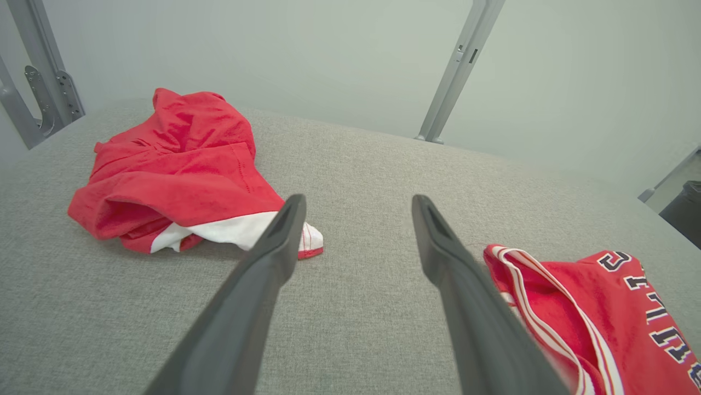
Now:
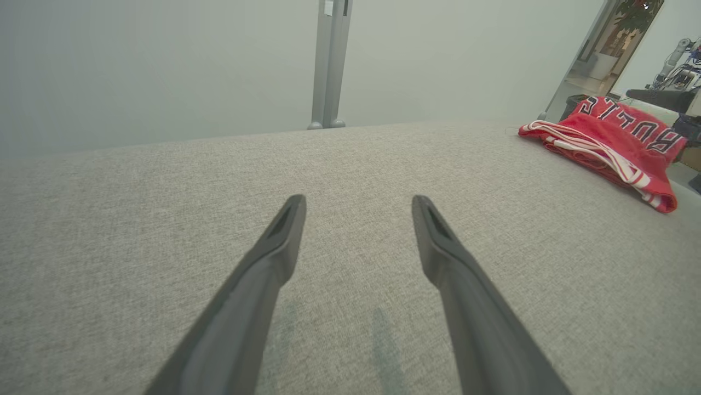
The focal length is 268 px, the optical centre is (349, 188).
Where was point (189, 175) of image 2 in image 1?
[356, 145]
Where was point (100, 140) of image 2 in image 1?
[282, 109]
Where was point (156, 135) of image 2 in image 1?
[313, 115]
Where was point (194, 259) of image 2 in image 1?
[360, 179]
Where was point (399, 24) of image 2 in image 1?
[515, 76]
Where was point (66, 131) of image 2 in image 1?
[266, 99]
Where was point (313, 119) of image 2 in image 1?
[420, 133]
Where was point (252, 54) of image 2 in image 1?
[393, 77]
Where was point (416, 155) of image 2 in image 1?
[485, 174]
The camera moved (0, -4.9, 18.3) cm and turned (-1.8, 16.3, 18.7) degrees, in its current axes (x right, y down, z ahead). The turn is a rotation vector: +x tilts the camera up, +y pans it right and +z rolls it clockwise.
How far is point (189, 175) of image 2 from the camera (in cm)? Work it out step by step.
Match in image 1: (356, 145)
Lens distortion: small
Corrected for the turn = (356, 145) rotated by (1.8, -16.3, -18.7) degrees = (263, 147)
Parallax in x = 263 − 189 = 74 px
Pixels from centre = 263 − 349 = -86 px
Depth = (focal length × move right − pixels from centre × move ahead) ÷ parallax = (268 × 0 − (-86) × 18.3) ÷ 74 = (0 − (-1573.8)) ÷ 74 = 1573.8 ÷ 74 = 21.3 cm
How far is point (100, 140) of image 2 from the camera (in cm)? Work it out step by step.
Match in image 1: (282, 109)
Lens distortion: too large to triangulate
Depth by eye ≈ 46.1 cm
